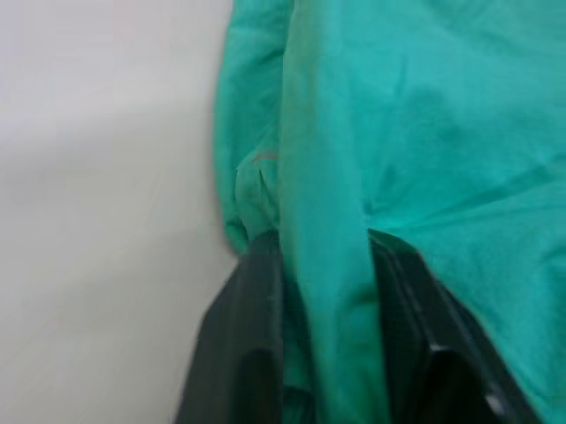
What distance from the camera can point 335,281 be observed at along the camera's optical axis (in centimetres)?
6.8

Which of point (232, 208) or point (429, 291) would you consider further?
point (232, 208)

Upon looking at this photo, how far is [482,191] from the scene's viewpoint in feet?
0.328

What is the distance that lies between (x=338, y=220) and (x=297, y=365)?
0.029 metres

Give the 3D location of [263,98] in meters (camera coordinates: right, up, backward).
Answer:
(-0.007, 0.038, -0.118)

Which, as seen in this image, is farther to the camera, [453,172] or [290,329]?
[453,172]

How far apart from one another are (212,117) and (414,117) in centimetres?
6.5

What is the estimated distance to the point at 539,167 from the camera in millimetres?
102

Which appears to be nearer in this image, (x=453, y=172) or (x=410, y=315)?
(x=410, y=315)

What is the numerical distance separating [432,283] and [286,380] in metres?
0.031

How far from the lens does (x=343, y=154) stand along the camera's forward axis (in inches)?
3.01

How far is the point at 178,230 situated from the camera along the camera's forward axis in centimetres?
10.7

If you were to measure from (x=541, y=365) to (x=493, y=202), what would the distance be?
0.043 metres

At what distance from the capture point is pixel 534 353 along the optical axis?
83 mm

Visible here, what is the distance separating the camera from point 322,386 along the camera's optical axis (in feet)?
0.206

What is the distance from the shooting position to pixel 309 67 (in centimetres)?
8.4

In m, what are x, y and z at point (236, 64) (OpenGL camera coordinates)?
(-0.017, 0.052, -0.124)

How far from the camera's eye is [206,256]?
10.3 cm

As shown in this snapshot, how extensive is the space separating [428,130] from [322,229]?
54 millimetres

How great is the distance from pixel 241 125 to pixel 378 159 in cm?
4.6

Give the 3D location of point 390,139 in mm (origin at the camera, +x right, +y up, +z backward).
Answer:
(31, 21, -100)
